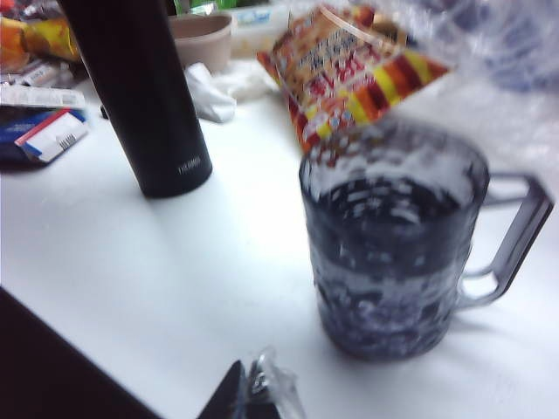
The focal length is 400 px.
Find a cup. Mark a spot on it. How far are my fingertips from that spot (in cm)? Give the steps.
Where the fingertips would meet: pixel (247, 362), depth ≈ 9.6 cm
Cup: pixel (395, 188), depth ≈ 21.7 cm
Ahead = object depth - fingertip depth = 21.7 - 9.6 = 12.1 cm
Right of the fingertips ≈ 6.9 cm
Down from the fingertips ≈ -4.8 cm
Straight-line distance = √(ahead² + right² + down²) = √(12.1² + 6.9² + (-4.8)²) = 14.7 cm
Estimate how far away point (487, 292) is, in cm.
22.0
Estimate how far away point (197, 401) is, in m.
0.199
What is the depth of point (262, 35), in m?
0.550
